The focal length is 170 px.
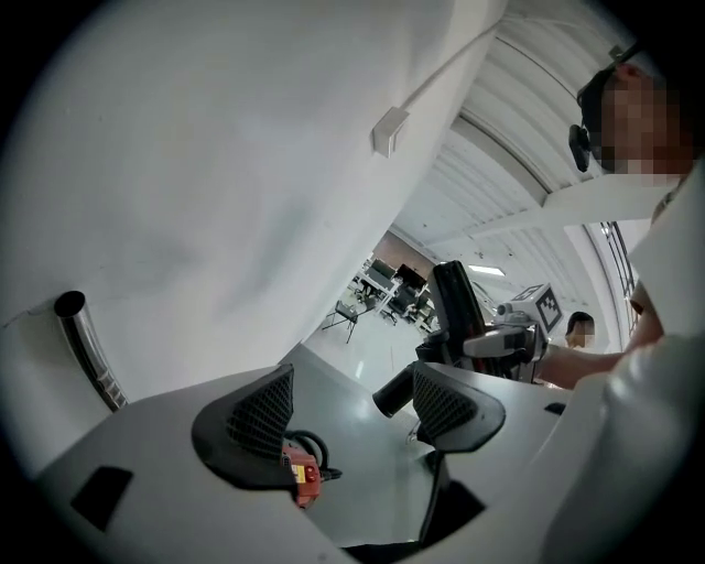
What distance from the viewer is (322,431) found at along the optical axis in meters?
0.908

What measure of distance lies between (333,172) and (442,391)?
1.151ft

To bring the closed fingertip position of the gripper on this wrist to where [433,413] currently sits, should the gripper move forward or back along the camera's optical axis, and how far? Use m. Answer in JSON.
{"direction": "back", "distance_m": 0.027}

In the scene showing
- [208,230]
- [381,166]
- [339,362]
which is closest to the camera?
[208,230]

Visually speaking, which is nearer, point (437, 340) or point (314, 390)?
point (437, 340)

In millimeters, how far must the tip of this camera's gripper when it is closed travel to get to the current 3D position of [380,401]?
117

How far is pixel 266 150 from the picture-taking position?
14.1 centimetres

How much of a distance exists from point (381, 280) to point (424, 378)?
4031 millimetres

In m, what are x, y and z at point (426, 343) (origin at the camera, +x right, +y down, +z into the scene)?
(0.101, 0.082, 0.210)

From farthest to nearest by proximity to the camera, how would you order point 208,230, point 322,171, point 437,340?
point 322,171 → point 437,340 → point 208,230

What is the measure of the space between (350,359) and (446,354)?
2249mm

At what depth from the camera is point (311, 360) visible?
1.416 meters

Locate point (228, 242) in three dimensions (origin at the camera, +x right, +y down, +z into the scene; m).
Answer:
(-0.159, -0.052, 0.181)

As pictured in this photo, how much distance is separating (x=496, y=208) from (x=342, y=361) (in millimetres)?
2983

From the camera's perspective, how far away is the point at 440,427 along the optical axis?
7.3 centimetres

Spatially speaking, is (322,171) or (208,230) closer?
(208,230)

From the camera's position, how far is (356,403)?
1290mm

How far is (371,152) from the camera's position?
0.346 meters

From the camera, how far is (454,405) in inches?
2.62

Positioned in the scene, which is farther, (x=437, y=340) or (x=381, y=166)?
(x=381, y=166)

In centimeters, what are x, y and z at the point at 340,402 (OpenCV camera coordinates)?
(-10.0, 99.3, 121.4)

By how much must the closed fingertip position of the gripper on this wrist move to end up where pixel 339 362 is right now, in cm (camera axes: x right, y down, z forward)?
(-17.8, 98.0, 193.1)

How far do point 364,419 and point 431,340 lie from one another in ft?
4.792

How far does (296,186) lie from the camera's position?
0.747 feet

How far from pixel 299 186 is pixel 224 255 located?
0.490ft

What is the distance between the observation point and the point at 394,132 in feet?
0.879

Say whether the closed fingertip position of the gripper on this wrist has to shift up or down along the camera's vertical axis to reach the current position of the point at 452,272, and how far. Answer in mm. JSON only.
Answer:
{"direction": "up", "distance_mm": 69}
